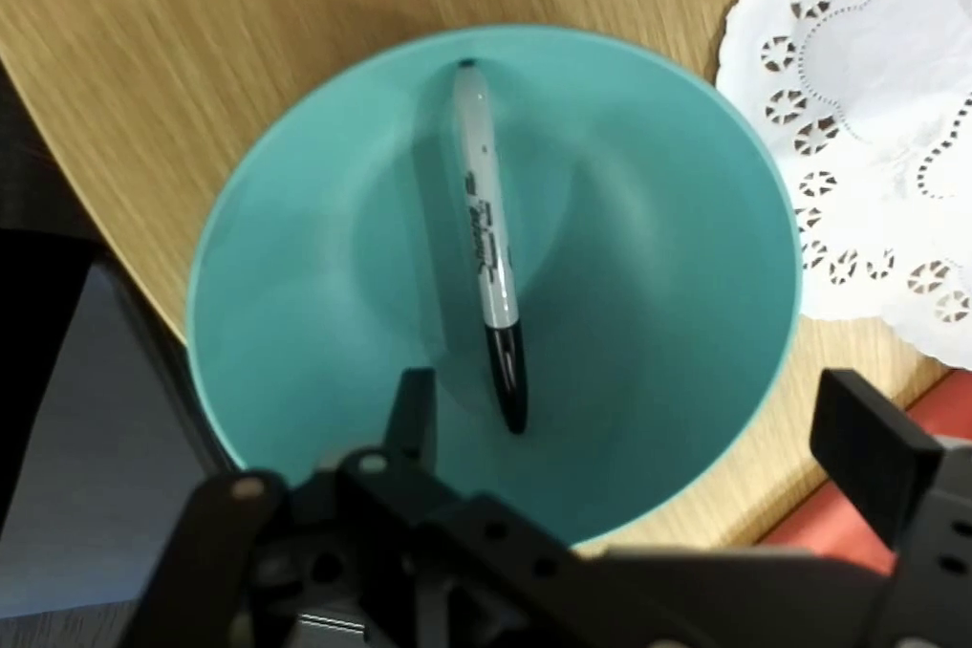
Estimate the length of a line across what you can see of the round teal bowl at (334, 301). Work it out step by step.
Actual size: about 15.9 cm
Opposite edges: (213, 210), (792, 334)
Apparent size = sqrt((792 - 213)^2 + (334 - 210)^2) = 592 px
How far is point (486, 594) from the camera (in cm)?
8.3
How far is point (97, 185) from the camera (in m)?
0.224
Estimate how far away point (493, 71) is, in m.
0.187
